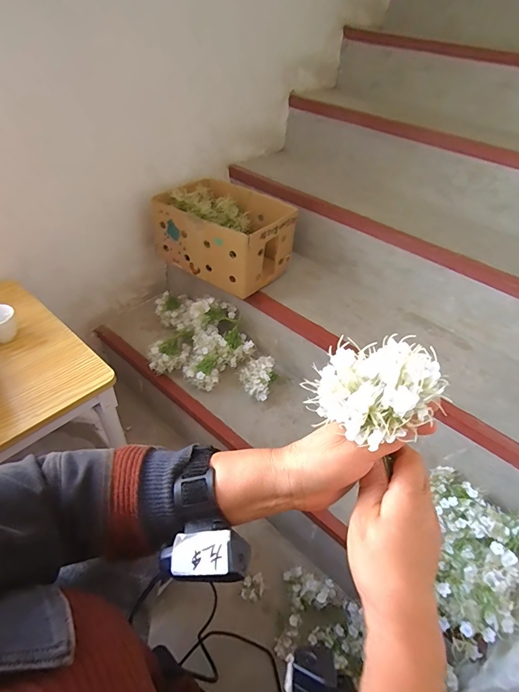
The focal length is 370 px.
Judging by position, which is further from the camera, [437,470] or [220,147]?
[220,147]

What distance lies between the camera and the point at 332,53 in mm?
1242

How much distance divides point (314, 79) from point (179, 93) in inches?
22.04

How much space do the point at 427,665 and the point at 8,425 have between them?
56.7cm

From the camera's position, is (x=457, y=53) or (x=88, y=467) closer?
(x=88, y=467)

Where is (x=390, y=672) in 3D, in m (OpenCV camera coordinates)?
(0.080, 0.199, 0.225)

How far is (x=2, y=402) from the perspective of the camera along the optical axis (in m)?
0.562

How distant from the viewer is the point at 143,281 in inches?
43.75

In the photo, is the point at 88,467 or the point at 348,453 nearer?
the point at 348,453

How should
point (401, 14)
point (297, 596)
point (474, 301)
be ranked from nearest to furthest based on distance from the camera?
point (297, 596) < point (474, 301) < point (401, 14)

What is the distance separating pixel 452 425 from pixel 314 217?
62.7cm

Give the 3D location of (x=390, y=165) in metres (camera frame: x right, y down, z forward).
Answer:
(0.378, -0.519, 1.059)

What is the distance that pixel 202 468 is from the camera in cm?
31.3

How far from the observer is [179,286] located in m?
1.216

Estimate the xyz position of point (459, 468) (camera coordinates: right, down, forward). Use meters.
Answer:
(0.403, 0.246, 0.740)

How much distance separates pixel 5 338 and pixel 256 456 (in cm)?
57.6

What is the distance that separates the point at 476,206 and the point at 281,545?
0.973m

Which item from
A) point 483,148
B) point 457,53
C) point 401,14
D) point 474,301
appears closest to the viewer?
point 474,301

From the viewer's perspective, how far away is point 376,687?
22.9 cm

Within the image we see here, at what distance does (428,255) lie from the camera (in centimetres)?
85.0

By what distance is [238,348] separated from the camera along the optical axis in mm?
949

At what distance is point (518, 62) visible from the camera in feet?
3.226

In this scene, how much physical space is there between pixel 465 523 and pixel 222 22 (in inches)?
50.03
